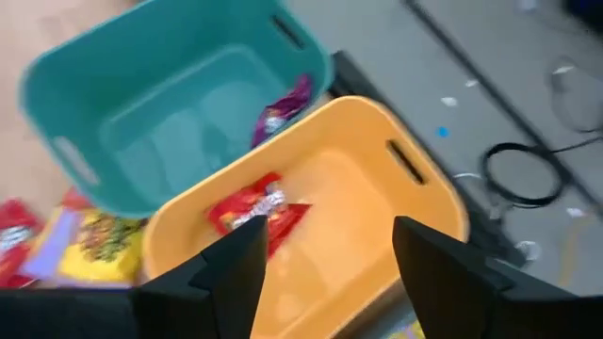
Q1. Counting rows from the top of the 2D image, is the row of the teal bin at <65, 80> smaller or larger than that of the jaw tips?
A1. smaller

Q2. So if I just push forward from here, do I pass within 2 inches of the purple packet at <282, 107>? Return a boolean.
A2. true

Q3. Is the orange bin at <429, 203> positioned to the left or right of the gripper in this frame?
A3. right

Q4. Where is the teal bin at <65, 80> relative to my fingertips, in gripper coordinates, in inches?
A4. left: 7.6 inches / up: 1.5 inches / forward: 5.7 inches

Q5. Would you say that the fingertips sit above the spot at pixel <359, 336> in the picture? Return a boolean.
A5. true

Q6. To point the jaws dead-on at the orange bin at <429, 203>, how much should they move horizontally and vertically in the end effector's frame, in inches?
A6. right: 3.6 inches / down: 2.2 inches

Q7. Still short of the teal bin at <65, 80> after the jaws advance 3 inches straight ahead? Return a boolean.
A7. true

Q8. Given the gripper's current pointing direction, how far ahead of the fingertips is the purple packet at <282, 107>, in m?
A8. 0.178 metres

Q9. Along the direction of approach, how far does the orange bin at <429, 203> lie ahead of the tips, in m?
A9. 0.127 metres

